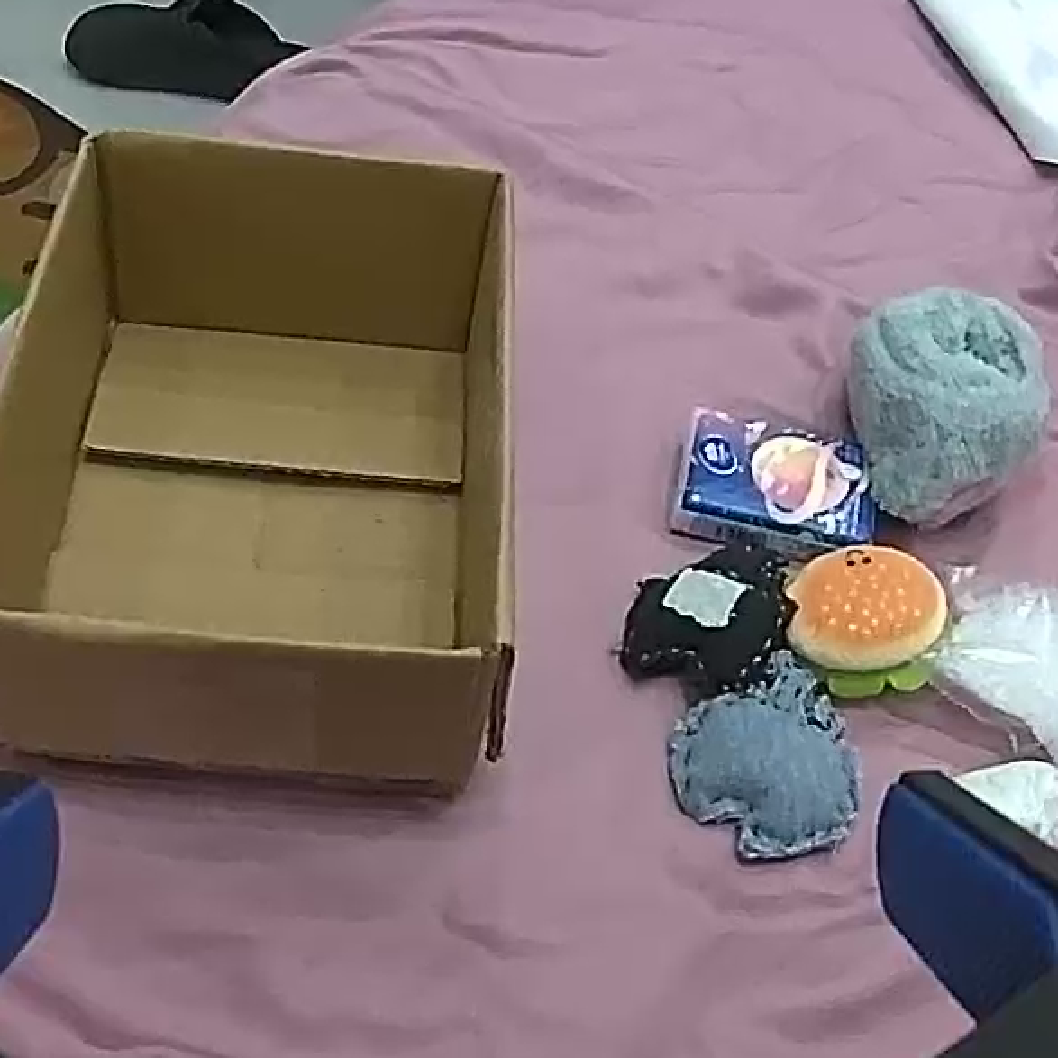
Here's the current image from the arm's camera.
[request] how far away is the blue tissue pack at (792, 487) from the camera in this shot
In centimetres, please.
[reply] Maybe 46.3 cm.
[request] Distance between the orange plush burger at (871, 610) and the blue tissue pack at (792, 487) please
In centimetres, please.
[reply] ~5.9 cm
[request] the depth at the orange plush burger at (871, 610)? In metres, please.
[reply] 0.422 m.
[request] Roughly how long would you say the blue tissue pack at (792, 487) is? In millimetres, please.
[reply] It's about 70 mm long.
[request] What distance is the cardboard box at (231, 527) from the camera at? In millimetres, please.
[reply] 450 mm or so.
